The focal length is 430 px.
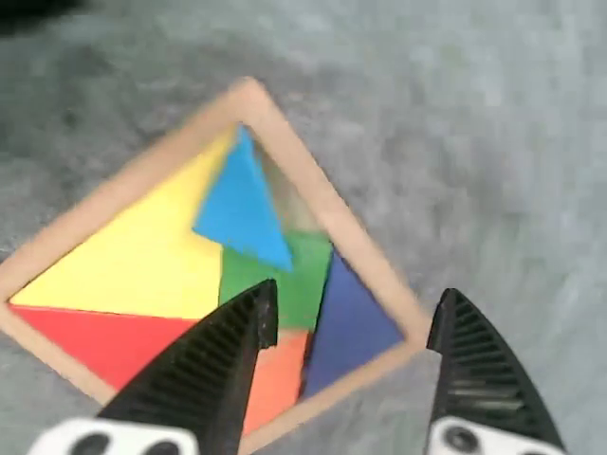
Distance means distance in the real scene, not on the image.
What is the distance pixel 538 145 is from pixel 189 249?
123 mm

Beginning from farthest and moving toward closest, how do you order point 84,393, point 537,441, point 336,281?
point 84,393, point 336,281, point 537,441

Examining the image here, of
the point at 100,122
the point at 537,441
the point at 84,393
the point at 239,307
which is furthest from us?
the point at 84,393

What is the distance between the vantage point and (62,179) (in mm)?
136

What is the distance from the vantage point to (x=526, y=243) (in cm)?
16.2

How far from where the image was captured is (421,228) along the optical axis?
0.510 ft

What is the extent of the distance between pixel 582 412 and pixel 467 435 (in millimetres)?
175

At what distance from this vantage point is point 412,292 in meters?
0.165

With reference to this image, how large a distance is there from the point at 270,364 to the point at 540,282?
111 mm

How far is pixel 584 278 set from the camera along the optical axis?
0.172m

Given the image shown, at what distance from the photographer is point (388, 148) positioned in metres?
0.142

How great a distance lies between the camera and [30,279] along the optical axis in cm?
14.0

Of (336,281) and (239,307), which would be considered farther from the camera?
(336,281)

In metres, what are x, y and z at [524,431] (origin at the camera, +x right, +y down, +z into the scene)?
(0.038, 0.037, 0.077)

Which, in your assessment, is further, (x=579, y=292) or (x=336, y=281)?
(x=579, y=292)

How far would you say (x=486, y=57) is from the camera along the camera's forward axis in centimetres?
13.3

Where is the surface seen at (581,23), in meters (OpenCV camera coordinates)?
(0.083, -0.063, 0.131)

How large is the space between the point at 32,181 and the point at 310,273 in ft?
0.308

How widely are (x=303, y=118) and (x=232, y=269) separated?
0.055 m

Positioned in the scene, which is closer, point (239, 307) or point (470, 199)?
point (239, 307)

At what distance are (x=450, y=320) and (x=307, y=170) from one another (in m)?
0.062

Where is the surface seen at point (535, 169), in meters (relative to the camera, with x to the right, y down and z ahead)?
(0.078, -0.021, 0.150)

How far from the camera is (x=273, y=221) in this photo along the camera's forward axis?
132 millimetres
